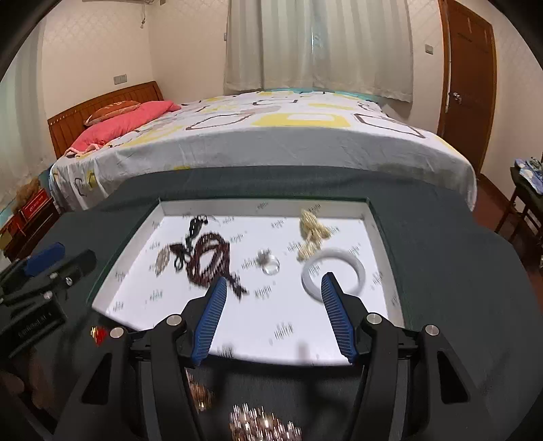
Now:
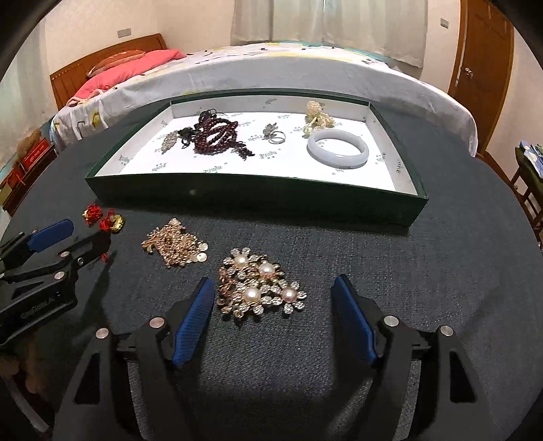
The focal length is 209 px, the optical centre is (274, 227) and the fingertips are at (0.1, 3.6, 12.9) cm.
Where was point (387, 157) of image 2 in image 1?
[384, 280]
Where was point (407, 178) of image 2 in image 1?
[401, 315]
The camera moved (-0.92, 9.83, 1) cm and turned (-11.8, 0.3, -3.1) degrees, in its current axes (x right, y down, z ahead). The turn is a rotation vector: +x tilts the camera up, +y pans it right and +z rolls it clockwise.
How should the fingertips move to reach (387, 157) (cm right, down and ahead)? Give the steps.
Same point in image 1: (384, 280)
Lens distortion: too large to triangulate
Depth ≈ 19.6 cm
Right of the camera ≈ 12.4 cm
Down from the camera ≈ -7.7 cm
Offset = (right, down, depth) − fingertips = (12.4, -7.7, 19.6) − (0.1, 3.6, 12.9) = (12.3, -11.3, 6.7) cm
If I closed now, would that point be between the fingertips? no
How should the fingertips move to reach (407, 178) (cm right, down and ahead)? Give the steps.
Same point in image 1: (401, 315)
Lens distortion: too large to triangulate
Depth ≈ 15.3 cm
Right of the camera ≈ 11.8 cm
Down from the camera ≈ -4.3 cm
Offset = (right, down, depth) − fingertips = (11.8, -4.3, 15.3) − (0.1, 3.6, 12.9) = (11.7, -7.9, 2.4) cm
If I closed now, would that point be between the fingertips? no
